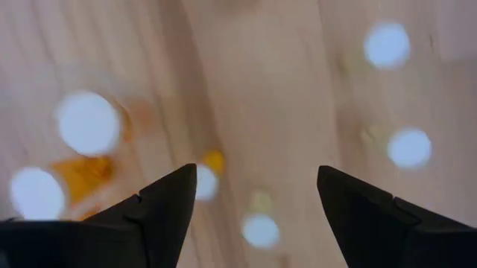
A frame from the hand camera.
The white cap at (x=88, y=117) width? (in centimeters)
Around 4.4 centimetres, I'd say.

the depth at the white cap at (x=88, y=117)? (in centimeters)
Its depth is about 16.1 centimetres.

